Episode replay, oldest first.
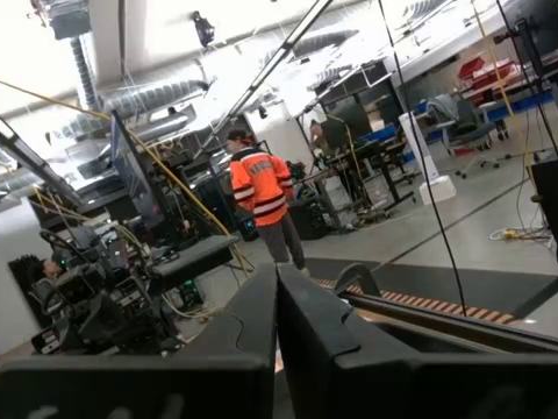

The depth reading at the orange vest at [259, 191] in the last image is 3.44 metres.
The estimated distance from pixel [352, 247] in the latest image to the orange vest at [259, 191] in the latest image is 1.25 metres.
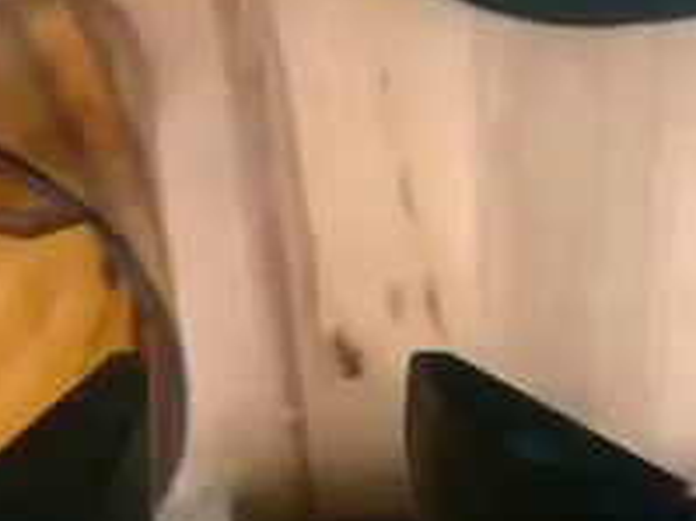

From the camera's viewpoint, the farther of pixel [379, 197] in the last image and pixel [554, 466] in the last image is pixel [379, 197] in the last image.
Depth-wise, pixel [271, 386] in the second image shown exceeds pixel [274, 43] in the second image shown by 0.04 metres.
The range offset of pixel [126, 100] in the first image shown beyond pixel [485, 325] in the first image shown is 3.53 metres.
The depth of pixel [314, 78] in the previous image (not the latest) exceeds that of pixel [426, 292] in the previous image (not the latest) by 2.68 metres.
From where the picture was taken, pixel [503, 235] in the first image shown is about 2.79 metres away.
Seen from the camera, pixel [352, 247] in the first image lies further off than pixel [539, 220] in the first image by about 1.24 metres.
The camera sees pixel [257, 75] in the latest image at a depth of 0.24 metres.
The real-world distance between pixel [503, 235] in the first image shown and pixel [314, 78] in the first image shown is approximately 3.26 metres.
